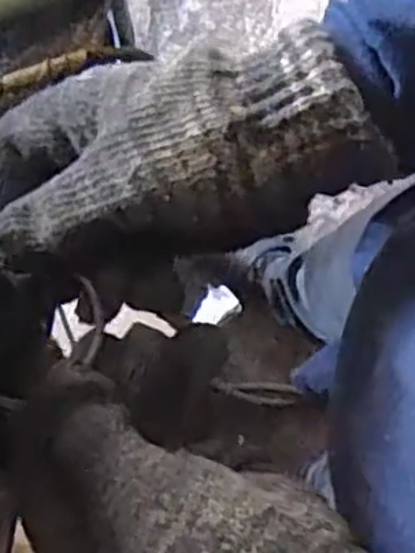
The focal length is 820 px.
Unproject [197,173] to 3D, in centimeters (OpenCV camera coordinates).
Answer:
(-0.3, -3.7, 28.6)

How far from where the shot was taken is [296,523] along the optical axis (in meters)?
0.279

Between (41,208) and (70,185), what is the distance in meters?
0.015

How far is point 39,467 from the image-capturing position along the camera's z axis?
1.002 ft

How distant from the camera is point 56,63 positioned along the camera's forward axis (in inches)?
14.85

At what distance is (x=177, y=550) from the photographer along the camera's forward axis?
10.41 inches

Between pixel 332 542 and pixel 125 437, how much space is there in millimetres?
78

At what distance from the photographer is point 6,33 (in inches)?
15.65

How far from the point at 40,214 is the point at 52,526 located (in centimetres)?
11.2

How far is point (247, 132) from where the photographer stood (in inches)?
11.26

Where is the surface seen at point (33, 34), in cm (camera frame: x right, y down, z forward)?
(-8.7, -12.1, 39.8)

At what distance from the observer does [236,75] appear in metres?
0.296

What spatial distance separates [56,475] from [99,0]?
0.746 ft

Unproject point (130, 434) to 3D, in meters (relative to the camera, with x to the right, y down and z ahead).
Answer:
(-0.027, 0.054, 0.292)

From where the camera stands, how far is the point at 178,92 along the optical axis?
0.954 ft

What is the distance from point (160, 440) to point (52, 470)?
0.046m

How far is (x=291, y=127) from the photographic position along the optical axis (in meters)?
0.290
